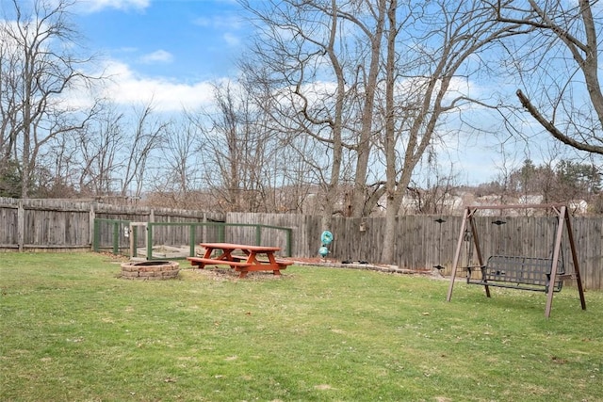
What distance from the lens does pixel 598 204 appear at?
17203 mm

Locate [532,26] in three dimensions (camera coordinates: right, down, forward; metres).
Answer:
(2.63, -1.98, 5.71)

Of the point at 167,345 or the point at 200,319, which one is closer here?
the point at 167,345

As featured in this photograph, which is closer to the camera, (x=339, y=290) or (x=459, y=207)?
(x=339, y=290)

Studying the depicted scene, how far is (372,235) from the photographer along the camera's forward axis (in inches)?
648

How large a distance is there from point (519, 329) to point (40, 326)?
19.4 ft

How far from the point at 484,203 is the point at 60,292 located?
17.6 metres

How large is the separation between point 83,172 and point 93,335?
2286 cm

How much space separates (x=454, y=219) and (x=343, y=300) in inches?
267

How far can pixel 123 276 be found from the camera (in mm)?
10008

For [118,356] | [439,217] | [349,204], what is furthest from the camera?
[349,204]

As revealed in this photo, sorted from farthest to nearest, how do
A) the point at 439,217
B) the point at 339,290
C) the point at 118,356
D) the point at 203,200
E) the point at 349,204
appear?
the point at 203,200 > the point at 349,204 > the point at 439,217 > the point at 339,290 > the point at 118,356

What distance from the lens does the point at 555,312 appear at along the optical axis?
8195mm

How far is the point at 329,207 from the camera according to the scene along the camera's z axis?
17.2 m

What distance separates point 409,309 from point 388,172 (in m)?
8.48

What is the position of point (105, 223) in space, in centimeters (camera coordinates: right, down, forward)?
(-658, 76, 1688)

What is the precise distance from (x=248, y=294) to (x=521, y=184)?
658 inches

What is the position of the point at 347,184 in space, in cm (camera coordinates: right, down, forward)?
(179, -67, 1970)

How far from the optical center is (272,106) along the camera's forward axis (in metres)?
17.5

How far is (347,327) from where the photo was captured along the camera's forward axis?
6332 mm

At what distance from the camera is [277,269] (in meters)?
11.7

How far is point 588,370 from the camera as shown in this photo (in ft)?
16.1
